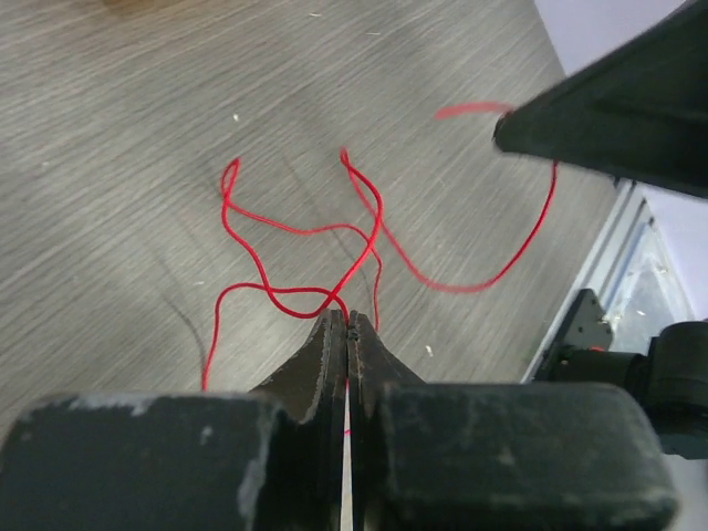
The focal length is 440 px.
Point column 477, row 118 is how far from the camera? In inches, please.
About 14.1 in

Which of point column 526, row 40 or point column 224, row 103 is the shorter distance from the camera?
Point column 224, row 103

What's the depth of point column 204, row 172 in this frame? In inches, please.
About 8.6 in

